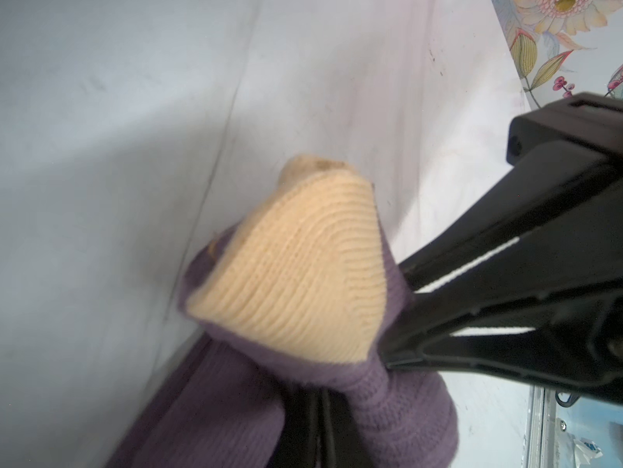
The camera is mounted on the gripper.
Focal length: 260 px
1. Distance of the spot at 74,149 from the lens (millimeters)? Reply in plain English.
Along the camera's viewing axis, the spot at 74,149 is 73 millimeters out.
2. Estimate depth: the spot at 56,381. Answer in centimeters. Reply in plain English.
The camera sees the spot at 56,381 at a depth of 6.7 centimeters.
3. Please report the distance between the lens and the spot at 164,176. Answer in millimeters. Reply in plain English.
The spot at 164,176 has a depth from the camera of 85 millimeters.
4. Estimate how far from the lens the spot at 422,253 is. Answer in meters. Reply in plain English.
Seen from the camera, the spot at 422,253 lies at a depth of 0.085 meters.
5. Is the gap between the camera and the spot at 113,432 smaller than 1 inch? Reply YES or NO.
NO
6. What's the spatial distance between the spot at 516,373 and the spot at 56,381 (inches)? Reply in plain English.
The spot at 56,381 lies at a distance from the spot at 516,373 of about 5.0 inches.
